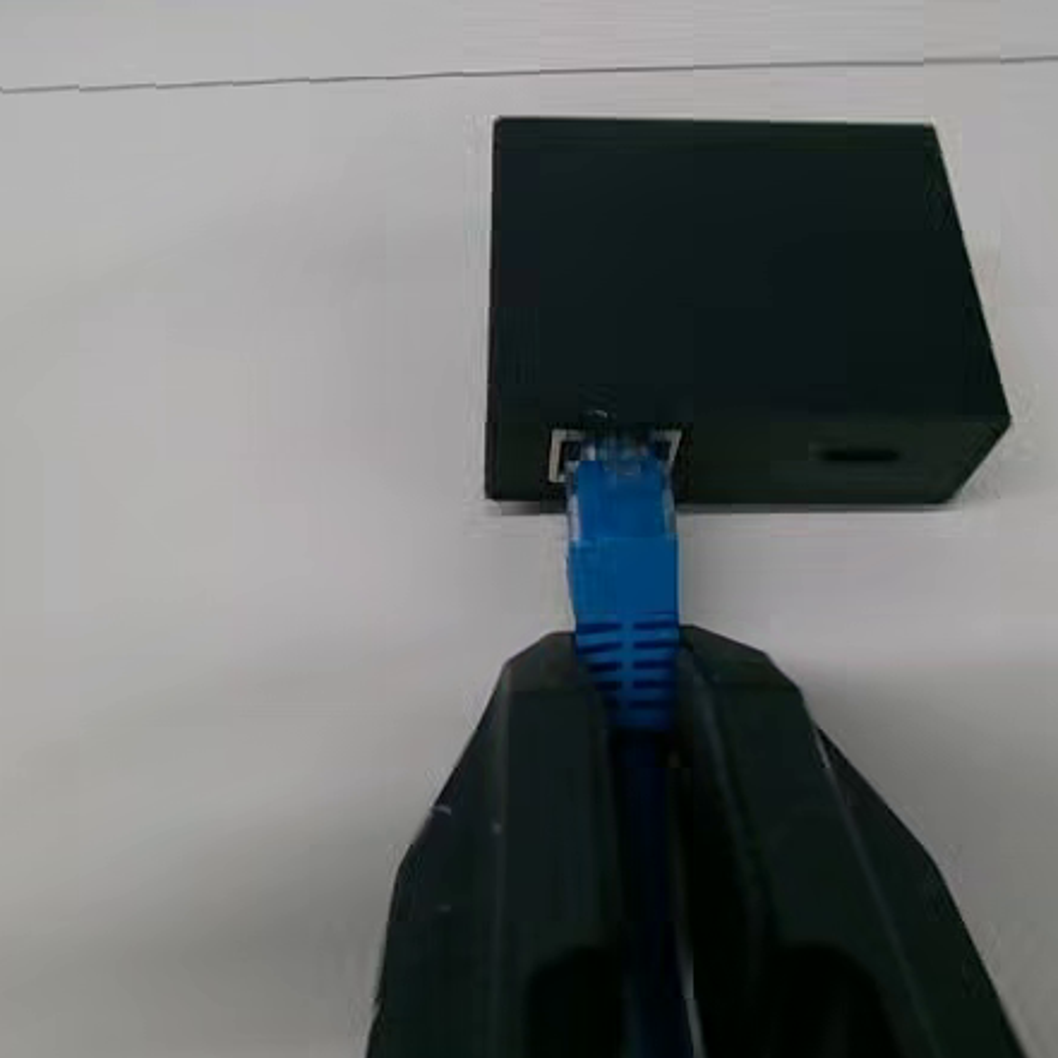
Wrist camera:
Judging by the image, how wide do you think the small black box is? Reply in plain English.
In reality, the small black box is 0.054 m wide.

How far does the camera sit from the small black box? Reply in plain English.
Looking through the camera, the small black box is about 0.104 m away.

